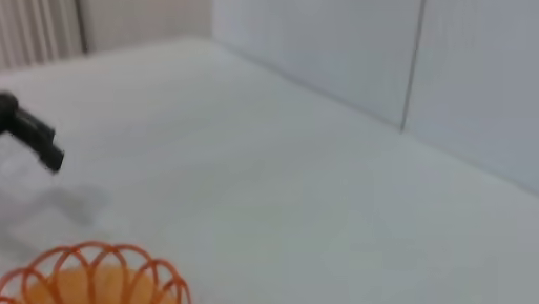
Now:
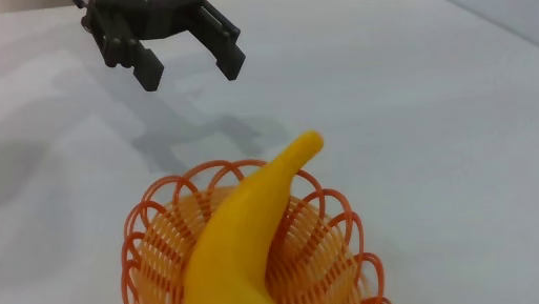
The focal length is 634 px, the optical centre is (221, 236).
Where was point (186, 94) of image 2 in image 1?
[16, 173]
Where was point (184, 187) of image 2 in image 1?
[30, 276]
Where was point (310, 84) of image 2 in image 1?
[132, 150]
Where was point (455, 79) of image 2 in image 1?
[254, 131]
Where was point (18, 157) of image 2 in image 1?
out of view
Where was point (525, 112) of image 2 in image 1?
[312, 155]
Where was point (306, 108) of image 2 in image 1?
[131, 175]
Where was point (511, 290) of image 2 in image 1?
out of view
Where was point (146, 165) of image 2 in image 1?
out of view
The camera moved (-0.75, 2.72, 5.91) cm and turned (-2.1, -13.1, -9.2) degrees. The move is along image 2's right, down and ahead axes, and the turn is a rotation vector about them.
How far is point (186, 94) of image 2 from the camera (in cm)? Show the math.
In image 1: (16, 173)
Lens distortion: small
With the camera's turn undone = (16, 173) rotated by (2.1, 13.1, 9.2) degrees = (180, 133)
Disparity in y = 133 − 94 = 39 px
Pixels from centre = 133 − 236 = -103 px
Depth = (focal length × move down − pixels from centre × move ahead) ÷ disparity = (634 × 2.72 − (-103) × 5.91) ÷ 39 = (1724.48 − (-608.73)) ÷ 39 = 2333.21 ÷ 39 = 59.8 cm
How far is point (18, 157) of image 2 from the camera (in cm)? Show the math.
In image 1: out of view, so can't triangulate
Depth by eye ≈ 50.0 cm
